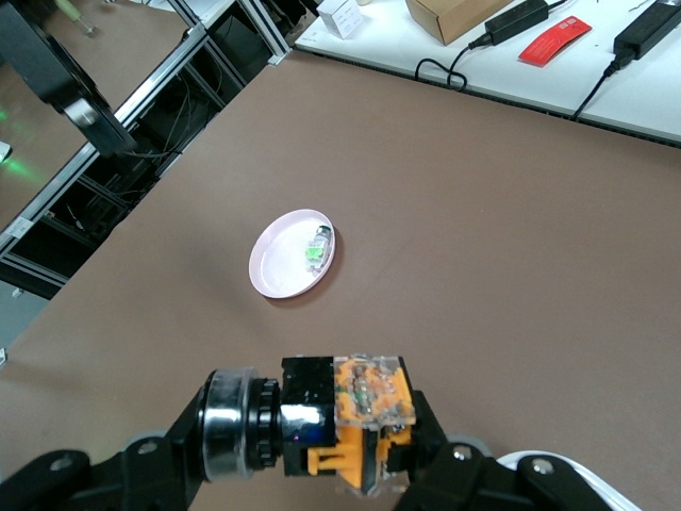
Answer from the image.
pixel (518, 378) z-depth: 50.7cm
pixel (433, 375) vs pixel (0, 272) farther: pixel (0, 272)
pixel (385, 378) depth (from camera): 14.1cm
camera-to-pixel (304, 325) distance: 68.8cm
3D dist pixel (297, 443) to pixel (385, 378): 3.7cm
depth at pixel (92, 390): 85.0cm
pixel (297, 443) depth value: 12.2cm
3D distance between pixel (0, 272) and pixel (433, 375): 179.8cm
